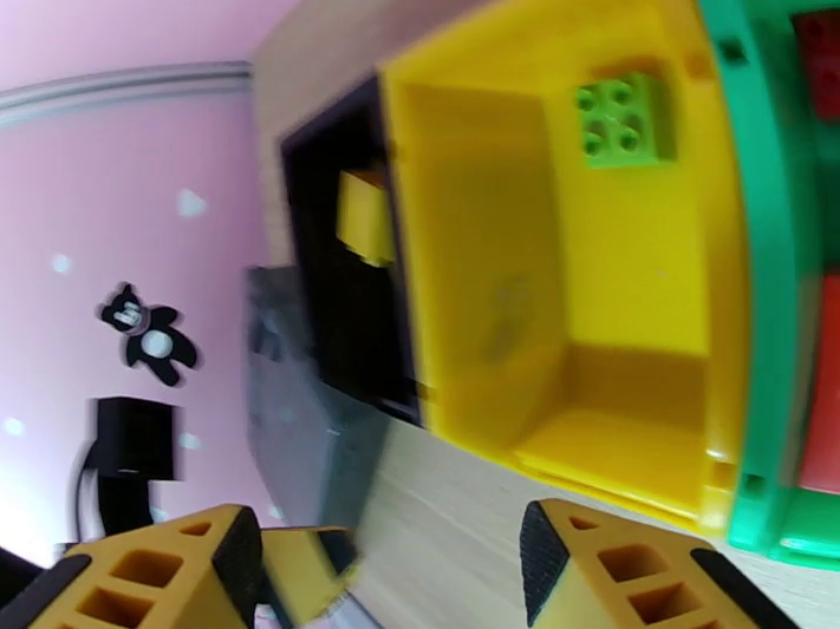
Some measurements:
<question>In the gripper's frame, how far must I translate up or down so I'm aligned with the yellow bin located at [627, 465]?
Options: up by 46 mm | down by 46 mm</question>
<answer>down by 46 mm</answer>
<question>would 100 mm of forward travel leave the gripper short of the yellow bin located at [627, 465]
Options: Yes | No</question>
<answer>No</answer>
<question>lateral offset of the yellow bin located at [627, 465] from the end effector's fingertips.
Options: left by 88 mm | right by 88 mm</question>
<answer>right by 88 mm</answer>
